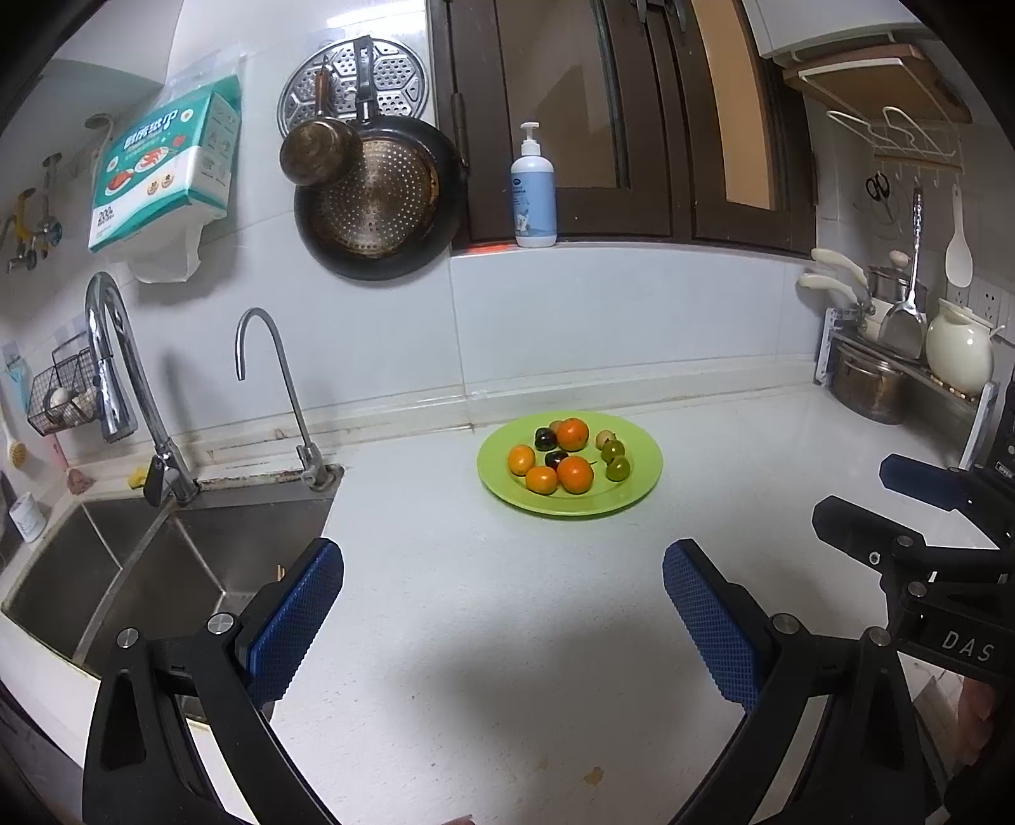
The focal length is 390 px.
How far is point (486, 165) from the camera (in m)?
0.475
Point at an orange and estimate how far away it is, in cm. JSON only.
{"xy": [576, 476], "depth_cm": 39.6}
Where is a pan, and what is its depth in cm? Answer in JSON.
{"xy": [392, 213], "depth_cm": 40.1}
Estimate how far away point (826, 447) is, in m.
0.433
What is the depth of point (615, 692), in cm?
21.6
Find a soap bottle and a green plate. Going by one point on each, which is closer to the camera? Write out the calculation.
Soap bottle: at (533, 187), depth ≈ 44.6 cm
Green plate: at (608, 497), depth ≈ 38.9 cm
Comparison: 38.9 < 44.6
Closer: green plate
